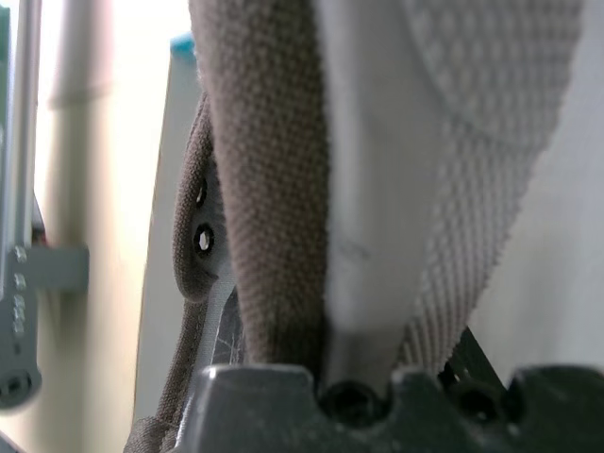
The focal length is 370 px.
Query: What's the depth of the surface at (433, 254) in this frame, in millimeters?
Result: Its depth is about 65mm.
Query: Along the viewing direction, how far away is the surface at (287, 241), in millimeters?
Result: The surface at (287, 241) sits about 68mm away.
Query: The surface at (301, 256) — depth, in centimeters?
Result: 6.9cm or so.
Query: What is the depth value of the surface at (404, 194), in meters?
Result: It's about 0.060m away.
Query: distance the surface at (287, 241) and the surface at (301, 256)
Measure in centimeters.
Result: approx 0.4cm
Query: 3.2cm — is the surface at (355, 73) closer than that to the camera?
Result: No
